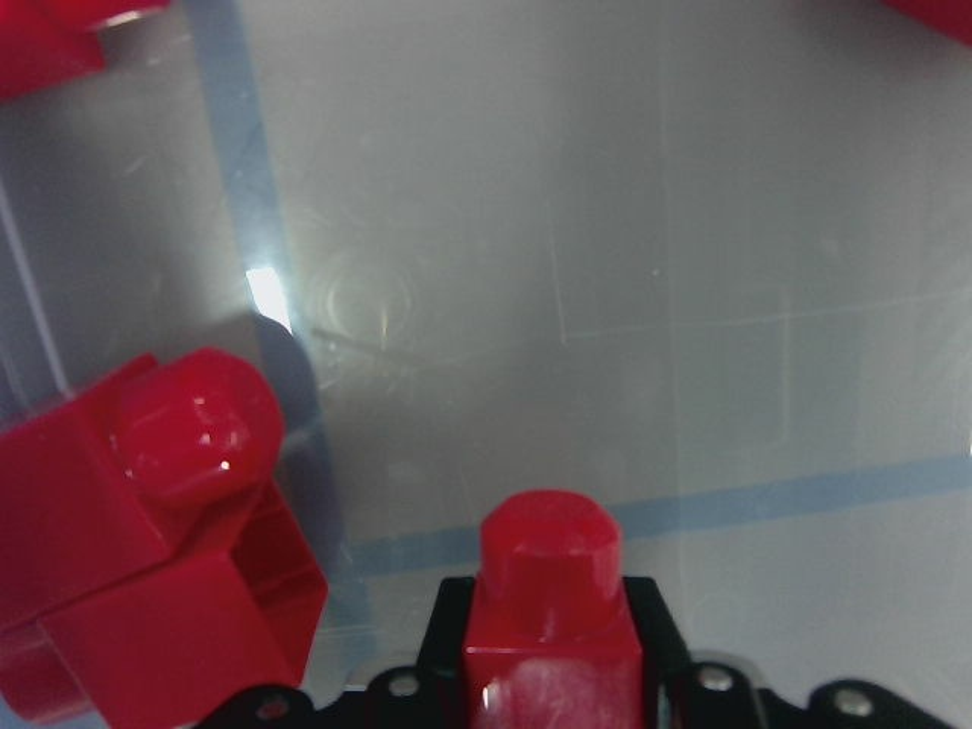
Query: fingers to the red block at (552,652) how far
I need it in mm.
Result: It measures 39 millimeters.
